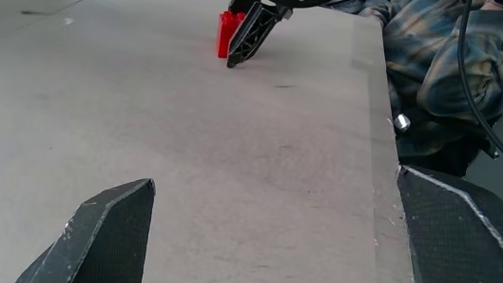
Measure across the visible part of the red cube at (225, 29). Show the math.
Actual span: about 4.1 cm
Endpoints: (216, 50), (234, 12)
Apparent span = sqrt((234 - 216)^2 + (50 - 12)^2) = 42 px
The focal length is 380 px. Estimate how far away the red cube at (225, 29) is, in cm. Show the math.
Distance from the camera = focal length * actual span / apparent span = 380 * 4.1 / 42 = 37.1 cm
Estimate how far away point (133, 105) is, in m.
0.294
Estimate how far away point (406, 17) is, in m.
0.827
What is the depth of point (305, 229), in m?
0.220
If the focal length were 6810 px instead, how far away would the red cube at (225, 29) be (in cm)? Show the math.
Distance from the camera = focal length * actual span / apparent span = 6810 * 4.1 / 42 = 664.8 cm
